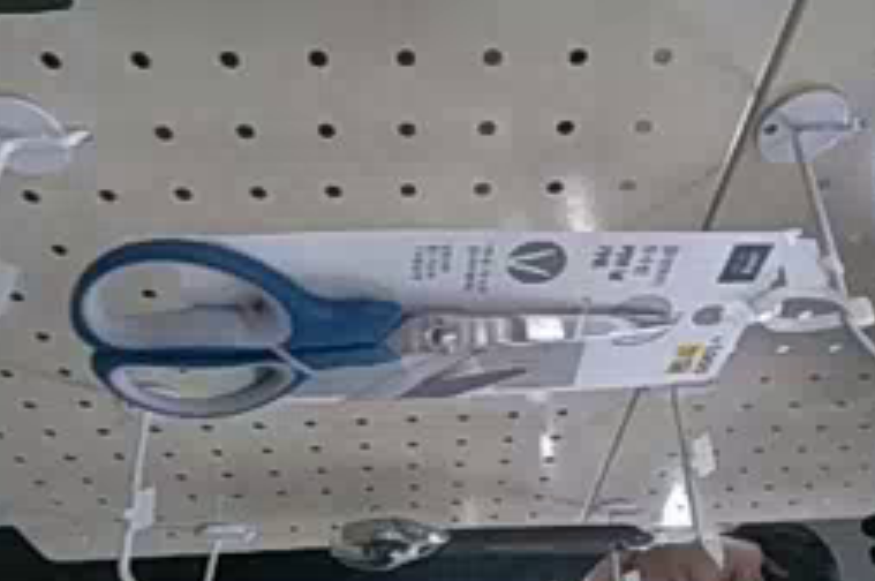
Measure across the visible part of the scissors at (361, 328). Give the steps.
Actual size ~ 17.2 cm
Opposite edges: (77, 328), (665, 328)
Apparent size = 665 - 77 = 588 px
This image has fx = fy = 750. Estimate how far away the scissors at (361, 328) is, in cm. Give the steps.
Distance = focal length * actual size / apparent size = 750 * 17.2 / 588 = 21.9 cm
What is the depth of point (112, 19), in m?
0.234
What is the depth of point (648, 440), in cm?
46.9
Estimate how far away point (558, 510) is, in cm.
54.5
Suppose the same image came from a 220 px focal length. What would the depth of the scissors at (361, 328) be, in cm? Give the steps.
Distance = focal length * actual size / apparent size = 220 * 17.2 / 588 = 6.4 cm
